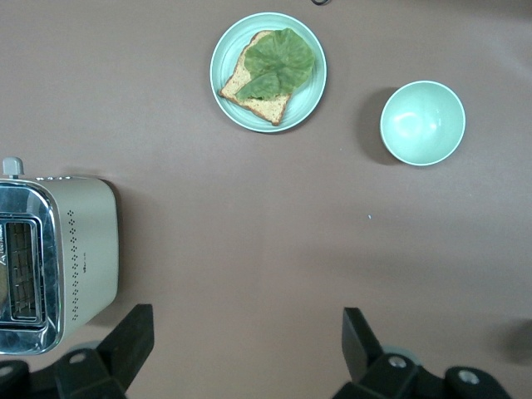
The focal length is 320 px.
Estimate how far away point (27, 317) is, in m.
0.463
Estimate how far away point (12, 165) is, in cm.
47.7
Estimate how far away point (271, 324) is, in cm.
61.5
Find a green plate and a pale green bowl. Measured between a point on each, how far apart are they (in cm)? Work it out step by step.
Green plate: pixel (235, 39), depth ≈ 55.3 cm
Pale green bowl: pixel (424, 115), depth ≈ 54.8 cm
Difference in the image plane ≈ 35.0 cm
Depth difference = 55.3 − 54.8 = 0.5 cm
Distance = √(difference in the image plane² + depth difference²) = √(35.0² + 0.5²) = 35.0 cm
